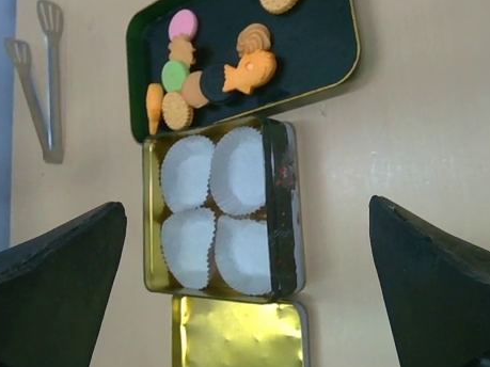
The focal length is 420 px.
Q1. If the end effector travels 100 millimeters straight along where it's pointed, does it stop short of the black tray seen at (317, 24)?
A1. yep

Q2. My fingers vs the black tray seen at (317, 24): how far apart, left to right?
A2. Looks like 63 millimeters to the right.

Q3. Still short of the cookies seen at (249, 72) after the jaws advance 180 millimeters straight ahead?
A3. yep

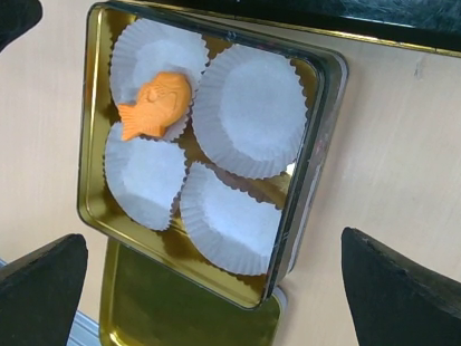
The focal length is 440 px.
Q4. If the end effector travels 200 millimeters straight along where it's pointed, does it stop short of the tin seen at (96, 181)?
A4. nope

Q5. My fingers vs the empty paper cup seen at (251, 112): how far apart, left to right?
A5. Looks like 23 millimeters to the right.

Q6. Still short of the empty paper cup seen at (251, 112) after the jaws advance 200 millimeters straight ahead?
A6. nope

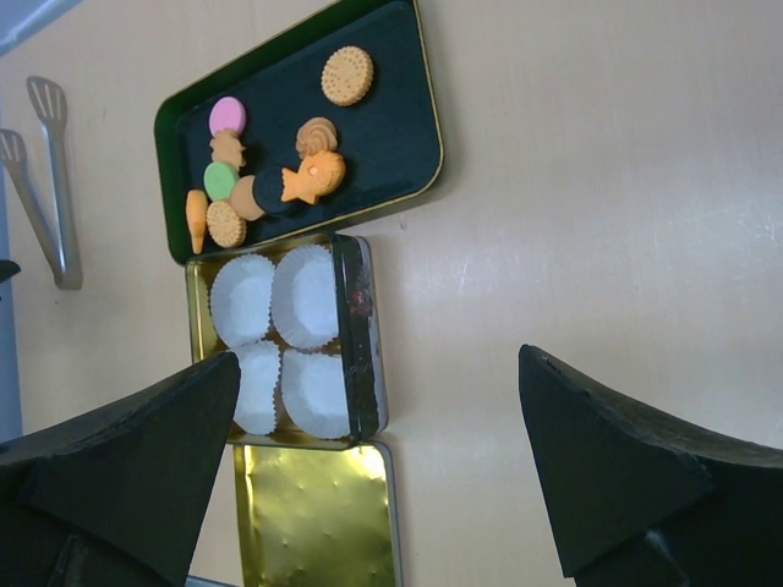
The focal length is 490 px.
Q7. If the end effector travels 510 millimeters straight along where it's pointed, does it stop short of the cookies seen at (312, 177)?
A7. nope

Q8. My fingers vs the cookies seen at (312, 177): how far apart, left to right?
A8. Looks like 62 millimeters to the left.

